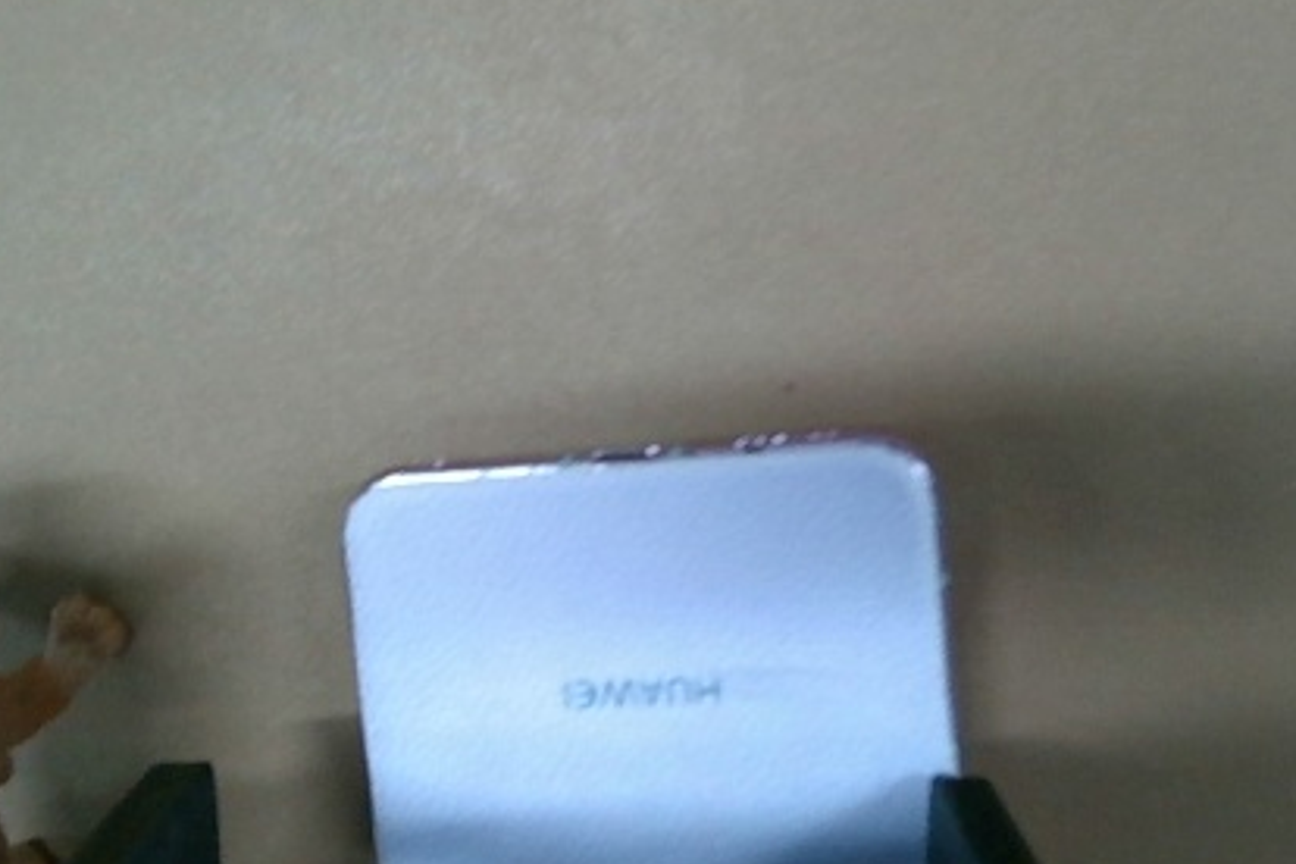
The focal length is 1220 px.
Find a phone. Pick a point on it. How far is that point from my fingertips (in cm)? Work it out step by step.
Where the fingertips would meet: pixel (585, 802), depth ≈ 16.4 cm
Phone: pixel (652, 671), depth ≈ 14.8 cm
Forward = object depth − fingertip depth = 14.8 − 16.4 = -1.6 cm
Right of the fingertips ≈ 0.9 cm
Down from the fingertips ≈ -2.2 cm
Straight-line distance = √(forward² + right² + down²) = √((-1.6)² + 0.9² + (-2.2)²) = 2.9 cm
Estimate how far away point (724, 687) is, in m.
0.147
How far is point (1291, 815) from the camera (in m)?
0.155
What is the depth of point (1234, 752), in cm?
15.6
